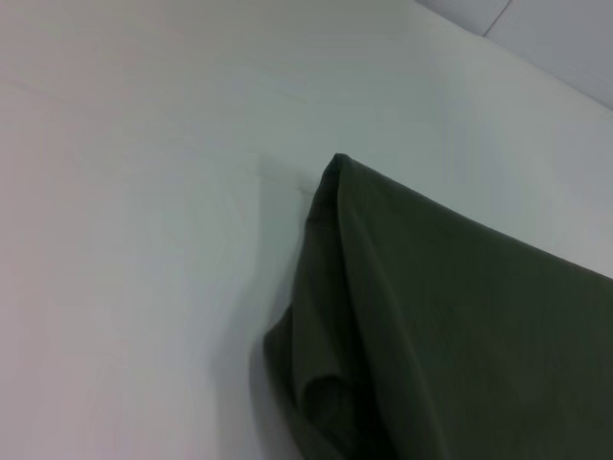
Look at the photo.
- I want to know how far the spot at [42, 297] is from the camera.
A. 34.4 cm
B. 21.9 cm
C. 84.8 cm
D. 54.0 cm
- B
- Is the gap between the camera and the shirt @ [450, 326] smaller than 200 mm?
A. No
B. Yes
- A
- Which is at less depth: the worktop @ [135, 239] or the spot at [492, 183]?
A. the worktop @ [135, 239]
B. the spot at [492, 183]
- A
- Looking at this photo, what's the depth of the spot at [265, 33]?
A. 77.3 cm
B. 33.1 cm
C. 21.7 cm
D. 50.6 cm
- D
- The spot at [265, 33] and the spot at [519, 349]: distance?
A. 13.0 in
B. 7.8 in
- A
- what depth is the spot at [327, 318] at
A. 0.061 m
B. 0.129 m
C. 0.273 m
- C
